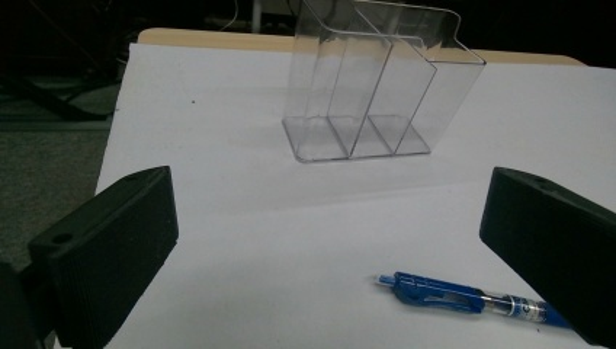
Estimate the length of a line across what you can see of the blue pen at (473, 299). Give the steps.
Real span ≈ 1.4 cm
Edges: (471, 313), (476, 289)
Span in pixels = √((476 − 471)² + (313 − 289)²) = 25 px
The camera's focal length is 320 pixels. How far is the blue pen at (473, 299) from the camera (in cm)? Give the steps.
Distance from the camera = focal length × real span / span in pixels = 320 × 1.4 / 25 = 17.9 cm
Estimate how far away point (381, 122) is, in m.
0.238
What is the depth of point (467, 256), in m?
0.209
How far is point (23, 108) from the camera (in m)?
1.114
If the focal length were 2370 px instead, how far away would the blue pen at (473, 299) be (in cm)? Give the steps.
Distance from the camera = focal length × real span / span in pixels = 2370 × 1.4 / 25 = 132.7 cm
